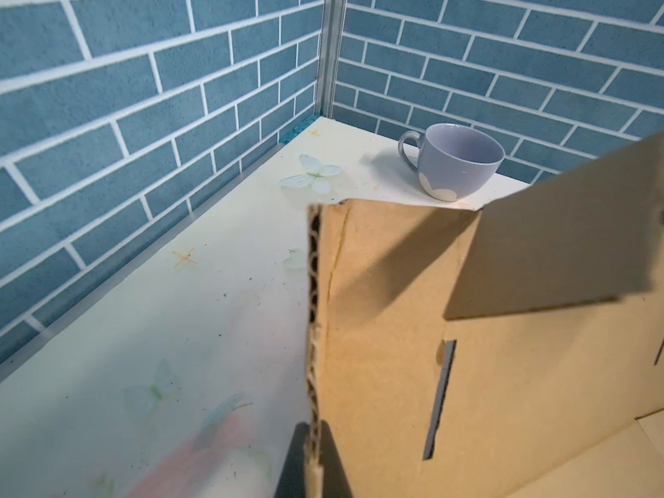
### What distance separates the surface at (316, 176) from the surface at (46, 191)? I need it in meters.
Around 0.345 m.

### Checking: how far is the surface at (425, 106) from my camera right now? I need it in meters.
Around 0.633 m.

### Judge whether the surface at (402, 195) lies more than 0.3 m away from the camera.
Yes.

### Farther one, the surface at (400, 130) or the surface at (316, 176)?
The surface at (400, 130).

